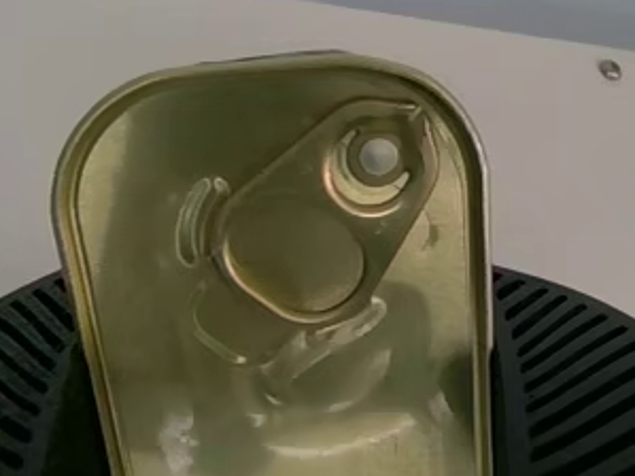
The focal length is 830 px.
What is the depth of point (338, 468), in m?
0.113
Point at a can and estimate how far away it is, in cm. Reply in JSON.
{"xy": [270, 217], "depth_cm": 10.6}
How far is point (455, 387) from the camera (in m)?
0.111
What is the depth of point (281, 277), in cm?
10.7
